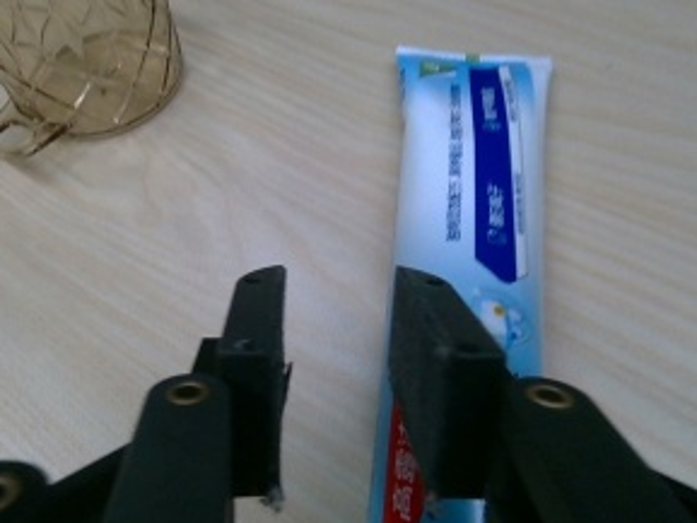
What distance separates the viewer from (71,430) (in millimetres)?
142

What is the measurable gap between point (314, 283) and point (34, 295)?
9.4 centimetres

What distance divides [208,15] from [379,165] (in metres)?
0.120

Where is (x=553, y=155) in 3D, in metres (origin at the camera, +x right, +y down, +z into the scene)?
(0.072, -0.038, 0.196)

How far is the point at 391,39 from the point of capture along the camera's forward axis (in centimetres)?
22.9

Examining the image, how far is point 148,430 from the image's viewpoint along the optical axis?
0.195ft

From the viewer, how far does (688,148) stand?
0.648ft

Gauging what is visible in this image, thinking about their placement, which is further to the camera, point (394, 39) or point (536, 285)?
point (394, 39)

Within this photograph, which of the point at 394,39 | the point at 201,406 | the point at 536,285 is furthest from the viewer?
the point at 394,39

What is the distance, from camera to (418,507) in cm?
9.3

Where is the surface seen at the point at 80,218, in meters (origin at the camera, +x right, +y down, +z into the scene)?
(-0.097, -0.016, 0.180)

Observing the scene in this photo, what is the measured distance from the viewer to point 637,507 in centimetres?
5.4

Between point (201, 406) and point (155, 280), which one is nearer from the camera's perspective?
point (201, 406)

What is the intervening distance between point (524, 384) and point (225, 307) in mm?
109

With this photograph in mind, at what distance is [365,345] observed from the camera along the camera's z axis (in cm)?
15.8

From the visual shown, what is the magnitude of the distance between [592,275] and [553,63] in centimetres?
9.7

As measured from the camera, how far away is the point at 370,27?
0.233 meters

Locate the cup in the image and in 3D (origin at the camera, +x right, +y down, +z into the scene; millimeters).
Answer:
(75,54), at (-93, -71, 171)

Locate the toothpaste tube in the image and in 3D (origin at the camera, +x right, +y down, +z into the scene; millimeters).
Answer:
[481,186], at (37, -21, 154)
